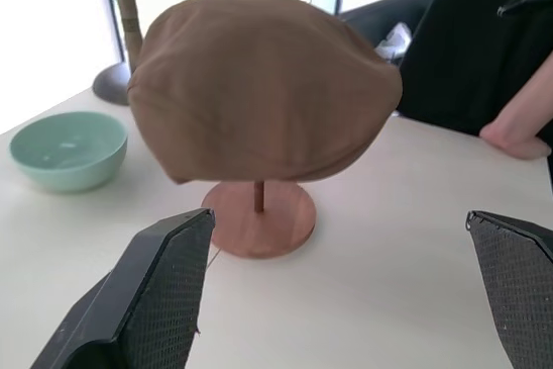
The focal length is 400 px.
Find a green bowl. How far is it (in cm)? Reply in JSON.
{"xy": [69, 150], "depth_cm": 51.7}
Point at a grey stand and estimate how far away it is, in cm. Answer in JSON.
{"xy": [128, 11], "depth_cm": 63.4}
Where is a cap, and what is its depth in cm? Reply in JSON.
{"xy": [260, 90], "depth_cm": 29.2}
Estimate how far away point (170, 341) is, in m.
0.07
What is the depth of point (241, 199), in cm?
48.9
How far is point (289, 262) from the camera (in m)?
0.44
